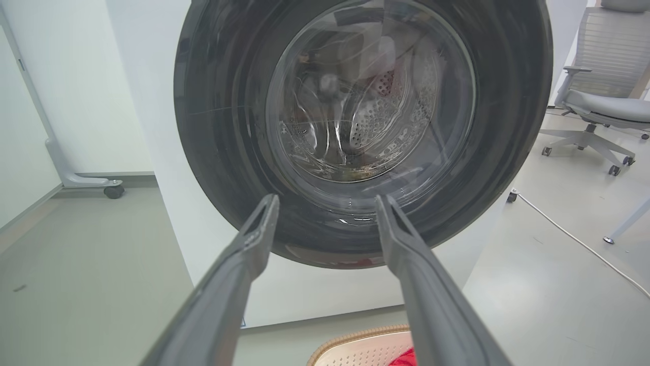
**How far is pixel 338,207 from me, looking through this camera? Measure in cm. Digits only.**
38.4

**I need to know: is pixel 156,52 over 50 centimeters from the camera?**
Nope

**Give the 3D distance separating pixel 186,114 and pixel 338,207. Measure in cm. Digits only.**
23.6

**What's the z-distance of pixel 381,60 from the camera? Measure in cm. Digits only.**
32.7

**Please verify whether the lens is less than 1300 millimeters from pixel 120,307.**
Yep

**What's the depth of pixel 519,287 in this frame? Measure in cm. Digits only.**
64.8

